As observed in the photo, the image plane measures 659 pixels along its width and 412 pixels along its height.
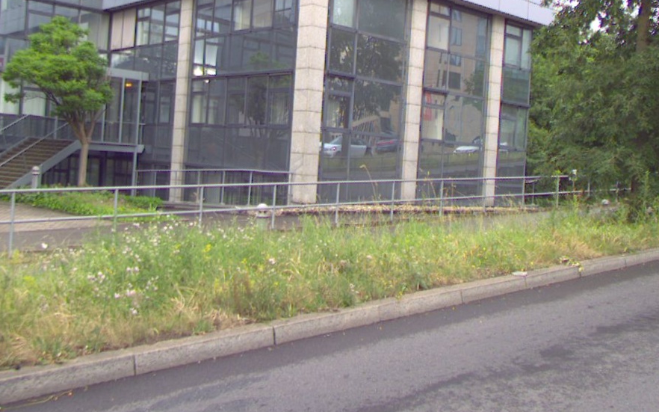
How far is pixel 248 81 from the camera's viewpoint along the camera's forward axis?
26.4 m

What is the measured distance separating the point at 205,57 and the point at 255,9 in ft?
8.82

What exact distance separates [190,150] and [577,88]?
18.4 meters

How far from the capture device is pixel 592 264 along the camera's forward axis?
9.27 m

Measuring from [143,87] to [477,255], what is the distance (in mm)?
25747

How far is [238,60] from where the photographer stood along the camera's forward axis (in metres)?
26.8

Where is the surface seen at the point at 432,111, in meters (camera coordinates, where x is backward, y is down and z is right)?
(-29.36, -3.59, 3.99)

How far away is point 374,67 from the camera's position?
25992mm

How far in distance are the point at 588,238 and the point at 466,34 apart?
20484mm

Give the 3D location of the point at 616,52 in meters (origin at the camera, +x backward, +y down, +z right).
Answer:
(-14.80, -2.89, 5.55)

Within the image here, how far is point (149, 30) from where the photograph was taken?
1246 inches

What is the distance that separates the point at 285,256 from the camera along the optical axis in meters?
7.42

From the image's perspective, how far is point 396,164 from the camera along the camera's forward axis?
27092mm

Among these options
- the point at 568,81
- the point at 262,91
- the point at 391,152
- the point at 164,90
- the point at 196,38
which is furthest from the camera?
the point at 164,90

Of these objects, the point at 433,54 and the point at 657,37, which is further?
the point at 433,54

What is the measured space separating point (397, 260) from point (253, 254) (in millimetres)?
1848

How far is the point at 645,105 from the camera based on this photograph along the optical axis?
12983mm

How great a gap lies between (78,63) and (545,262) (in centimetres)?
1985

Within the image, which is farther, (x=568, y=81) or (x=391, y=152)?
(x=391, y=152)

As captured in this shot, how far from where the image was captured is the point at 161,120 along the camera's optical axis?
3146 centimetres

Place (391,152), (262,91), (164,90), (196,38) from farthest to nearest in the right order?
(164,90), (262,91), (196,38), (391,152)

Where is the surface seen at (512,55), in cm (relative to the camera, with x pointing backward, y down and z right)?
(-3179, -612, 769)

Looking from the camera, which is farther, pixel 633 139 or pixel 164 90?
pixel 164 90
